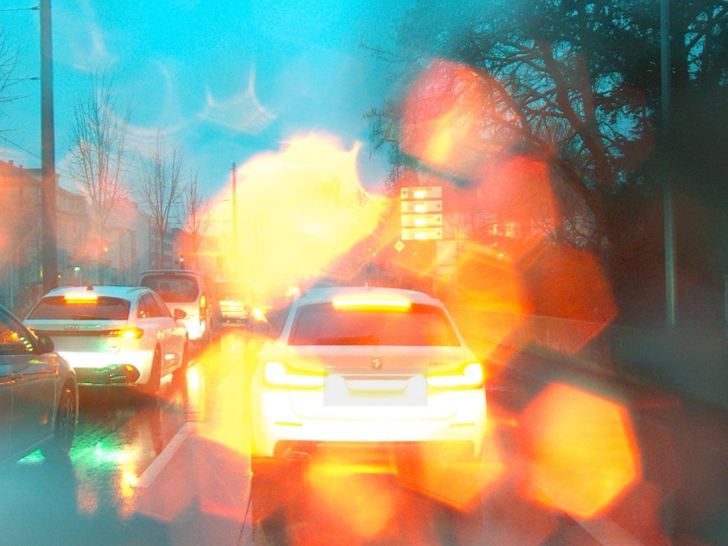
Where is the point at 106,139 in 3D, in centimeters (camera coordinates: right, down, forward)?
(-721, -355, 2316)

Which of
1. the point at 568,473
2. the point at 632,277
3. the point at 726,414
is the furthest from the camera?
the point at 632,277

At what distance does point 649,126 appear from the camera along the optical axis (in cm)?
1558

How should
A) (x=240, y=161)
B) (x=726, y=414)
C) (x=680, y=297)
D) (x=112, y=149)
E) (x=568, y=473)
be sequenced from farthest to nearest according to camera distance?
(x=240, y=161)
(x=112, y=149)
(x=680, y=297)
(x=726, y=414)
(x=568, y=473)

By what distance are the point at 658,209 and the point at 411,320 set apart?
9.99 meters

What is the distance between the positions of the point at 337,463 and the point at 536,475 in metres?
1.37

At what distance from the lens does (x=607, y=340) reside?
1332 centimetres

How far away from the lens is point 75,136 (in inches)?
922

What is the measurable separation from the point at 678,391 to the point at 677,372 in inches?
9.2

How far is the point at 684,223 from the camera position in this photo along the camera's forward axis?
14.3m

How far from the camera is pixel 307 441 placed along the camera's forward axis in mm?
5800

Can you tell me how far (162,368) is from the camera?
10601 mm

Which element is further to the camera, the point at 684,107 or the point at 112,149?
the point at 112,149

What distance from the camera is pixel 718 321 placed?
13492 mm

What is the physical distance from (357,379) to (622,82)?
10665 mm

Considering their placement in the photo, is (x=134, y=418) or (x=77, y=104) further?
(x=77, y=104)

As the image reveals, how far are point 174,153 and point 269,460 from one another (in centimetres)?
2959

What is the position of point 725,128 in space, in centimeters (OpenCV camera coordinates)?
(486, -185, 1148)

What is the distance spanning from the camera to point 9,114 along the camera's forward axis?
46.1ft

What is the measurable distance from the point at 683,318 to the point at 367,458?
10290 millimetres

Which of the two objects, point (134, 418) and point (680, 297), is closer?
point (134, 418)

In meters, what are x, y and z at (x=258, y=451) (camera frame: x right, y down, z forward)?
(-0.72, 1.16, 5.68)

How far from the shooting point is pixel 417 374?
19.4 feet
